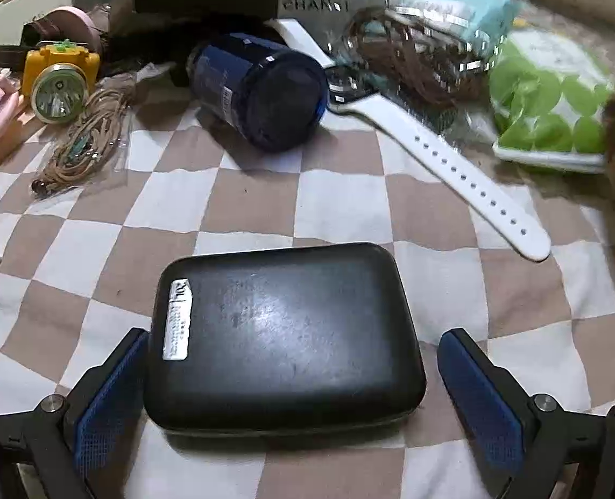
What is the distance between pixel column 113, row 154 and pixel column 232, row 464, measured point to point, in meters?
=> About 0.18 m
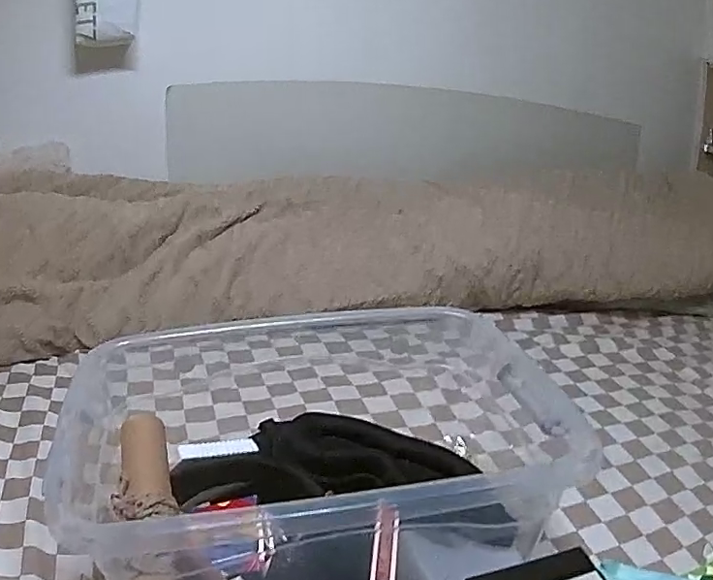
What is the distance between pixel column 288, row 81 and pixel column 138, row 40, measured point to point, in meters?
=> About 0.32 m
